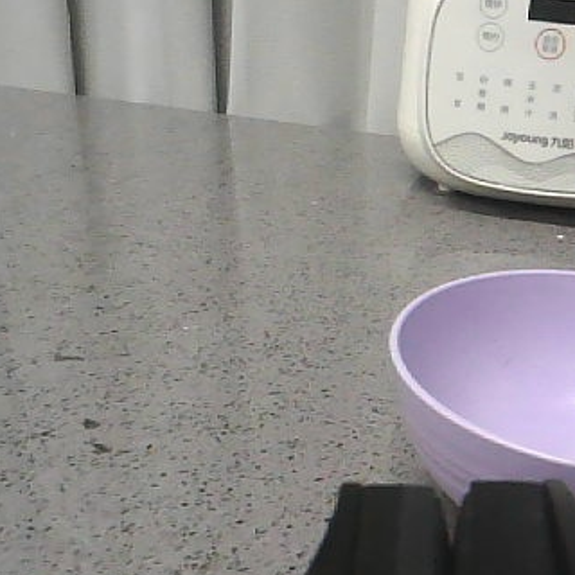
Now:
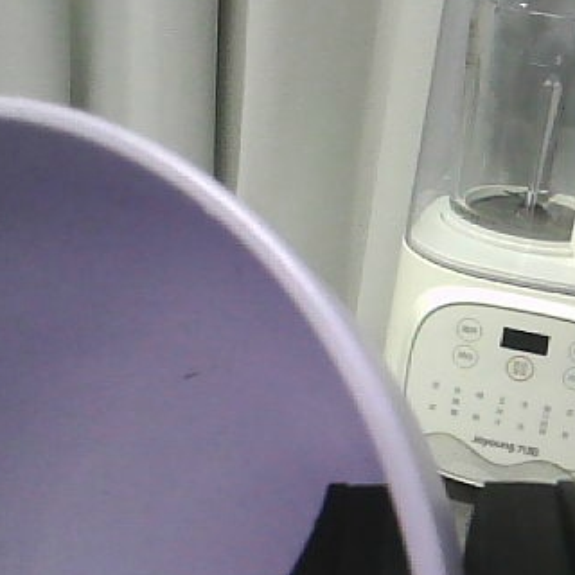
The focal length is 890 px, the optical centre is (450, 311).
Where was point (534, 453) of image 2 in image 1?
[569, 146]
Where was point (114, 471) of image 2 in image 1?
out of view
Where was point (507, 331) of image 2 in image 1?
[535, 0]
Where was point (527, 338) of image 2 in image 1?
[557, 6]
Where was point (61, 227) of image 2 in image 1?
out of view
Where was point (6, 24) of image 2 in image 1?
out of view
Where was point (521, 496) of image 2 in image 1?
on the gripper
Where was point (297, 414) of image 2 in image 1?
out of view
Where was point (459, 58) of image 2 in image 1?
out of view
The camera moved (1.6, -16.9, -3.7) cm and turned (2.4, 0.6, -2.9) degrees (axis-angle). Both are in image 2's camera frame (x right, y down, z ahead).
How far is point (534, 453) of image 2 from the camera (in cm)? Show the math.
Same point in image 1: (569, 146)
Lens distortion: small
Corrected for the turn = (569, 146) rotated by (-2.4, -0.6, 2.9) degrees = (566, 190)
Disparity in y = 190 - 453 = -263 px
Pixels from centre = 190 - 311 = -121 px
Depth = (focal length * move down - pixels from centre * move ahead) / disparity = (890 * (-16.9) - (-121) * (-3.7)) / (-263) = (-15041 - 447.7) / (-263) = -15488.7 / (-263) = 58.9 cm
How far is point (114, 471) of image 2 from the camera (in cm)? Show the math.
Same point in image 1: out of view, so can't triangulate
Depth ≈ 15.7 cm
